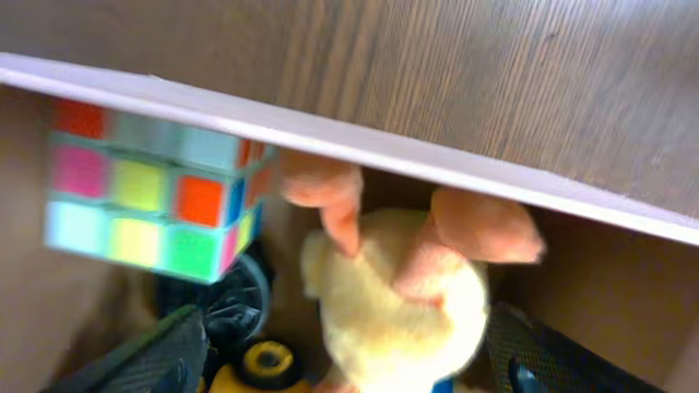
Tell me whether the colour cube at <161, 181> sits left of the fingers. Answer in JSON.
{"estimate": true}
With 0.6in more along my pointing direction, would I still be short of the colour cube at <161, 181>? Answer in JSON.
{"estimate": true}
